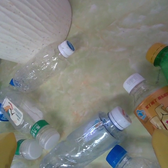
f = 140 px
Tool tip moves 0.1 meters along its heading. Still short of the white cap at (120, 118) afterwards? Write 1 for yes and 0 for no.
0
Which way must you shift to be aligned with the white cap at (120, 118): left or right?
right
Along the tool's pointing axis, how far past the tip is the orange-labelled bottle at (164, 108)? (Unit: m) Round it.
approximately 0.06 meters
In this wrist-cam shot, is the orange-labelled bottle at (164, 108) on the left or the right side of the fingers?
right
